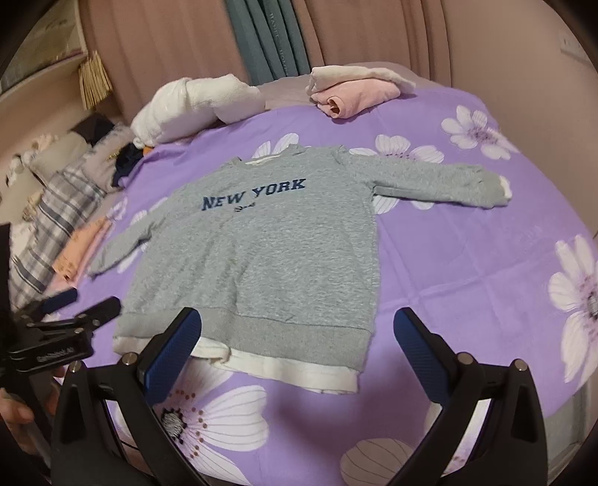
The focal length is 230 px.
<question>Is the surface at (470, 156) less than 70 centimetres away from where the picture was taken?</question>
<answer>yes</answer>
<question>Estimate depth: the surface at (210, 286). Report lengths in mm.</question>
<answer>roughly 267 millimetres</answer>
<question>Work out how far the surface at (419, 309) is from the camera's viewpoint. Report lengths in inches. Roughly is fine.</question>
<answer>roughly 8 inches</answer>
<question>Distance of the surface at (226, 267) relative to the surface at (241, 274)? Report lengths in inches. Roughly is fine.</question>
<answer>roughly 1 inch</answer>
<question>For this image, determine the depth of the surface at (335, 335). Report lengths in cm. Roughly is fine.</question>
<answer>roughly 21 centimetres</answer>
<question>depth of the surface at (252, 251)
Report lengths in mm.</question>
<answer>roughly 299 millimetres</answer>
